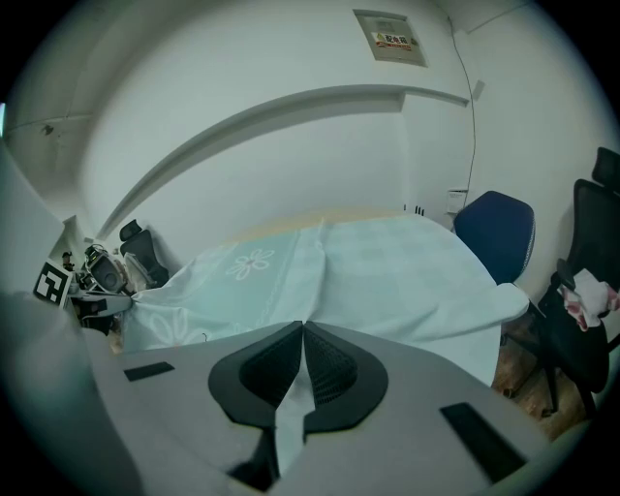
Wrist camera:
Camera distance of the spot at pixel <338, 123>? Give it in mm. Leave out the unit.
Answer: 835
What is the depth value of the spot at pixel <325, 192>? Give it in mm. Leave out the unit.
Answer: 1084
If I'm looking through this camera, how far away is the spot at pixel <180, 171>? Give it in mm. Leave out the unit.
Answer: 977
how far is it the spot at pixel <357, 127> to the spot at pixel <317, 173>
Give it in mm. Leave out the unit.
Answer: 458
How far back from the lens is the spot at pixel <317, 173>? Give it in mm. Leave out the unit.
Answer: 1018
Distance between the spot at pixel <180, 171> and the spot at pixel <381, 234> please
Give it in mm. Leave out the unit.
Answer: 1613
